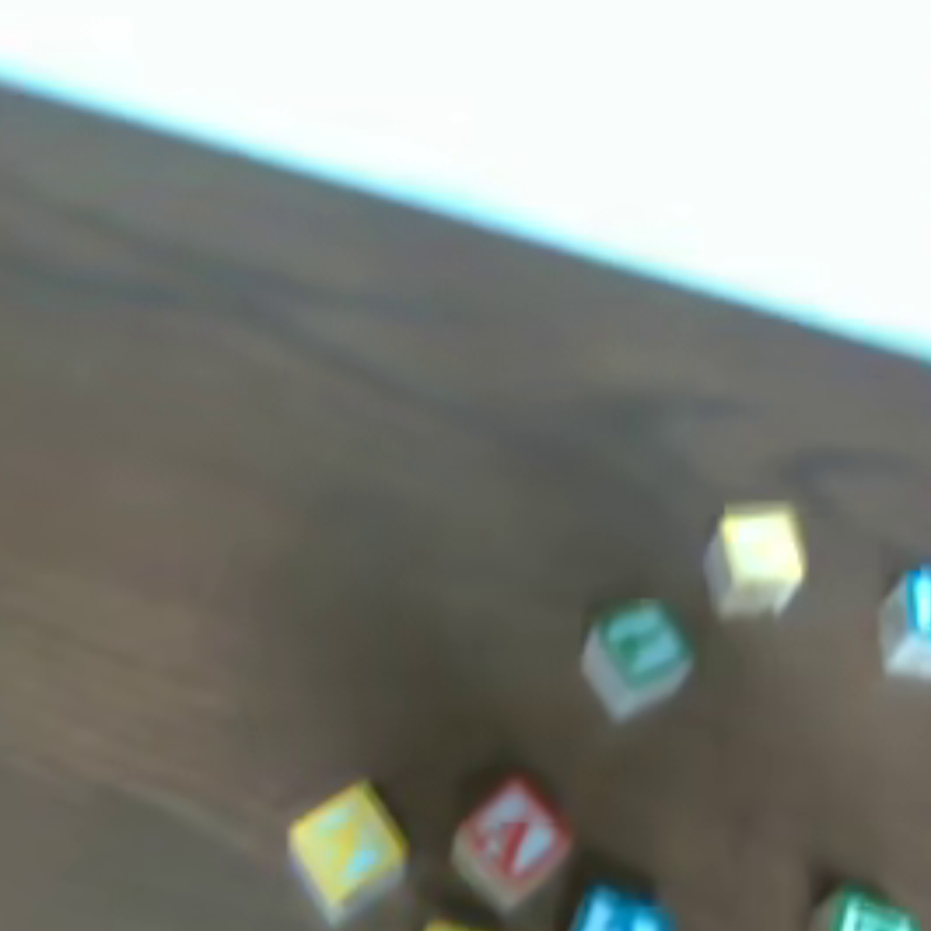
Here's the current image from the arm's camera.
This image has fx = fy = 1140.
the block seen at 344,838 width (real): 35 millimeters.
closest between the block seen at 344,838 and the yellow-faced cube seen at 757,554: The block.
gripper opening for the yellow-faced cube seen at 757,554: 38 millimeters.
